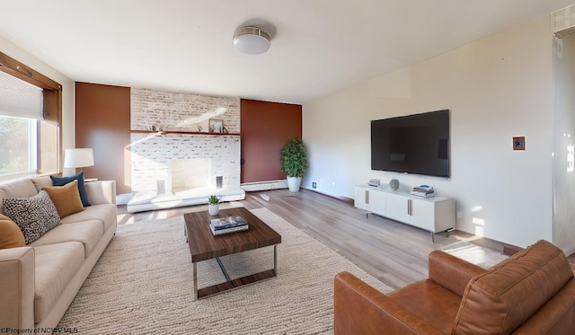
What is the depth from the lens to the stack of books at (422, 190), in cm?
354.7
